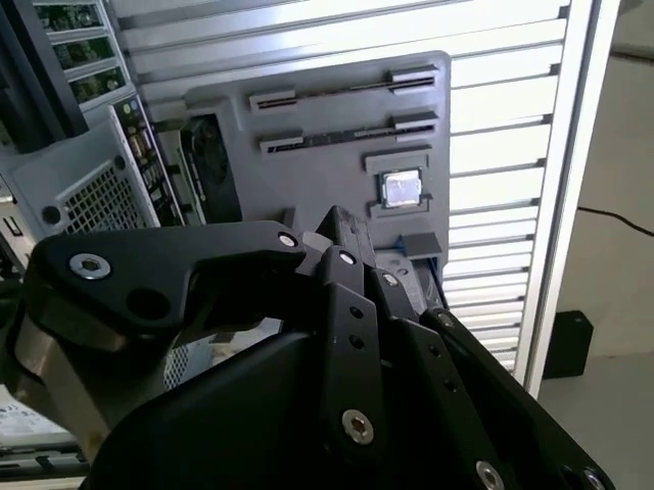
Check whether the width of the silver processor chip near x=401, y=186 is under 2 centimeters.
Nope

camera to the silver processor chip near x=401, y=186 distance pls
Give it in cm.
Approx. 35.7 centimeters

